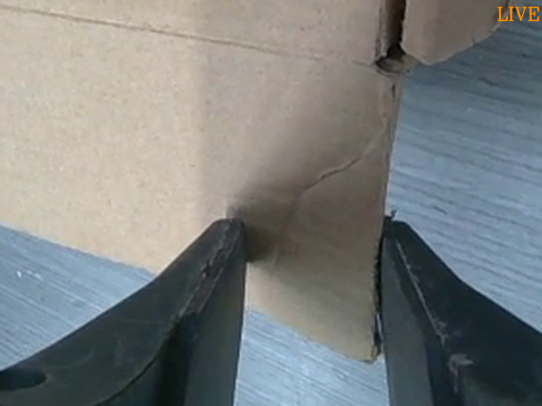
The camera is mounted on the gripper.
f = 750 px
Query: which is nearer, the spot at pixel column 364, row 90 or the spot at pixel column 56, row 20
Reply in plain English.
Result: The spot at pixel column 364, row 90 is closer.
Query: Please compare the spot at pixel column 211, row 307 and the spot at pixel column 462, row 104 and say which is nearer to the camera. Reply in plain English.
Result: It looks like the spot at pixel column 211, row 307 is nearer.
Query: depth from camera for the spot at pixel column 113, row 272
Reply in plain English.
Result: Somewhere near 29.6 cm.
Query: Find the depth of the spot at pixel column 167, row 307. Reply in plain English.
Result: Approximately 10.0 cm.
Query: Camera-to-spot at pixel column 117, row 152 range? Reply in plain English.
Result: That's 15.6 cm.
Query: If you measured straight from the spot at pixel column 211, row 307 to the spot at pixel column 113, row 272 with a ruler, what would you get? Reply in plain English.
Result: Straight line: 19.9 cm.
